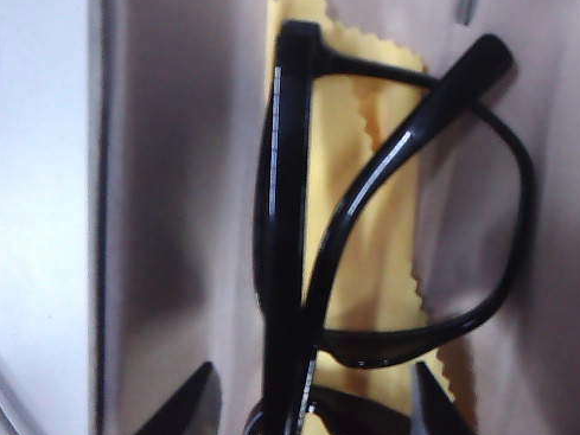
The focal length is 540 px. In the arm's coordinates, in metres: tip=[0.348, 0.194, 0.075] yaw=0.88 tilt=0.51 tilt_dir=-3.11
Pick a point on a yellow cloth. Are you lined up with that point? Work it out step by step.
Yellow cloth: pixel (356, 110)
Going straight down, the gripper lands at: (346, 326)
Error right in the picture ≈ -0.001 m
Error up in the picture ≈ 0.043 m
Picture right, in the arm's axes = (cos(yaw), sin(yaw)) = (cos(0.88), sin(0.88)) = (0.637, 0.771)
Picture up, in the arm's axes = (-sin(yaw), cos(yaw)) = (-0.771, 0.637)
Move = error right × picture right + error up × picture up = -0.001 × (0.637, 0.771) + 0.043 × (-0.771, 0.637) = (-0.034, 0.027) m
Target = tip + move = (0.348, 0.194) + (-0.034, 0.027) = (0.314, 0.221) m
Length of the move = √((-0.034)² + 0.027²) = 0.043 m
Lined up (within 0.02 m)? 0.043 ≥ 0.02, so no
